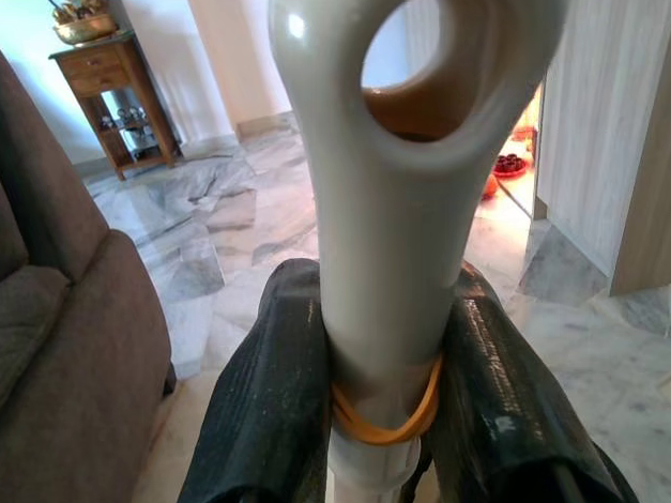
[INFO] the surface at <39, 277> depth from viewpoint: 31.0 inches.
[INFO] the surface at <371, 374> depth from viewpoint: 2.7 inches.
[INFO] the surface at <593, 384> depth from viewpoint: 35.7 inches.
